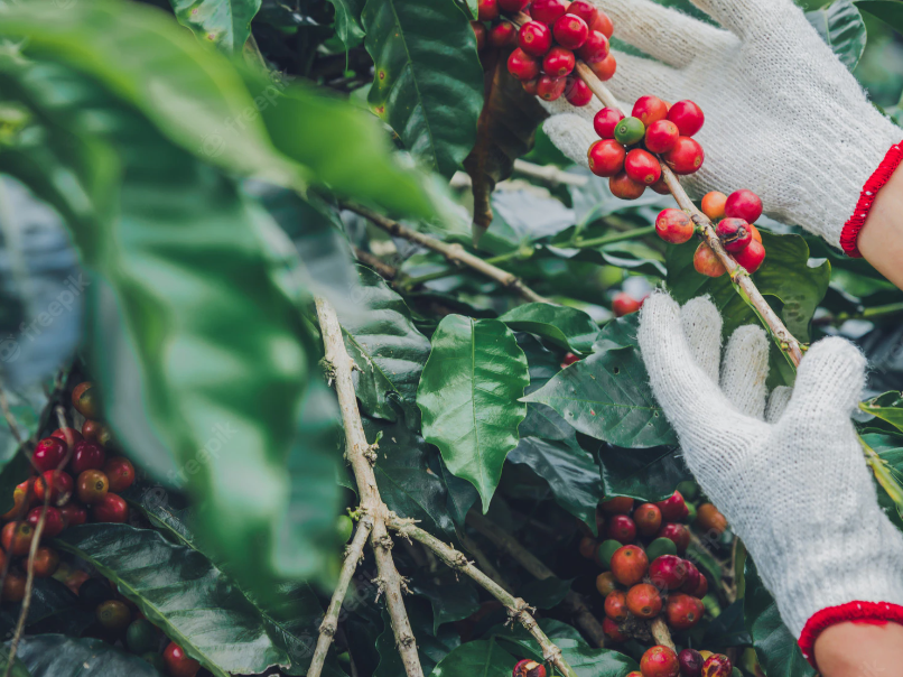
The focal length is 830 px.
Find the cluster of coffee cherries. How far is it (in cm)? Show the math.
Pixel: (649, 564)
Opposite edges: (639, 630), (653, 503)
Size in pixels = √((653 − 639)² + (630 − 503)²) = 128 px
Real size ≈ 7.9 cm
Depth = focal length × real size ÷ size in pixels = 830 × 7.9 ÷ 128 = 51.2 cm
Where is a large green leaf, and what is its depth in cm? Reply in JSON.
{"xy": [422, 63], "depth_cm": 51.3}
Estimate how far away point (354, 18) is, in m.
0.487
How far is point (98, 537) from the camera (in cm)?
44.0
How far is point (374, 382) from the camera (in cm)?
47.9
